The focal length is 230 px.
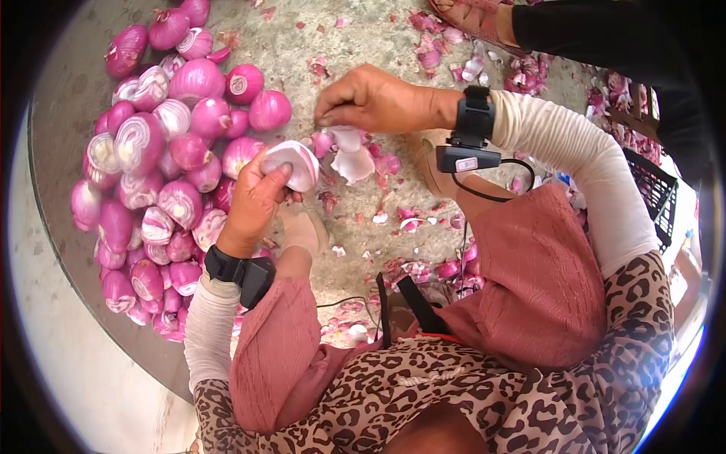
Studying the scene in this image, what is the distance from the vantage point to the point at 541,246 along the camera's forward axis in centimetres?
16.3

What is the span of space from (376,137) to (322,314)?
1.879ft

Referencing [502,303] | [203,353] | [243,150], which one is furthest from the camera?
[243,150]

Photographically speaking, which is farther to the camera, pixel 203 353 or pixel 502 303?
pixel 203 353

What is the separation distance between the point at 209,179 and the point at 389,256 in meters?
0.451

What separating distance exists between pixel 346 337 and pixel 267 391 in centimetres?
67.0

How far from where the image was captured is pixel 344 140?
0.807ft

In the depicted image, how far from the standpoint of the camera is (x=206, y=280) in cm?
23.9

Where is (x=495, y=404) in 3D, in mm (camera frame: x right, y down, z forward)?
(84, 117, 95)

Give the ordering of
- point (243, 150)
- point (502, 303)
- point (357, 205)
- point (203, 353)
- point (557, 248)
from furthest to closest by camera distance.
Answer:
point (357, 205) → point (243, 150) → point (203, 353) → point (502, 303) → point (557, 248)

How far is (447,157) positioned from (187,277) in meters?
0.485

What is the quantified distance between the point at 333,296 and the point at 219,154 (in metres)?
0.494

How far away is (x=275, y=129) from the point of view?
40.9 centimetres

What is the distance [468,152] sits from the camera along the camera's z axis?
0.705ft

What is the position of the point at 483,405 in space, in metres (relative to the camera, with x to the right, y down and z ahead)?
(0.076, 0.117, 0.098)

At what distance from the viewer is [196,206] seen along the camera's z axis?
0.314 metres

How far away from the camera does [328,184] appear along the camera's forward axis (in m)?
0.471

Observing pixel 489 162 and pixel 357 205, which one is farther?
pixel 357 205

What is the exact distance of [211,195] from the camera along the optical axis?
1.341ft

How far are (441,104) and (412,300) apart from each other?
335 millimetres

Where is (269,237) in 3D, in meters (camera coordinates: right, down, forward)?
(-0.232, 0.039, 0.538)

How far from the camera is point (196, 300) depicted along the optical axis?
232 mm
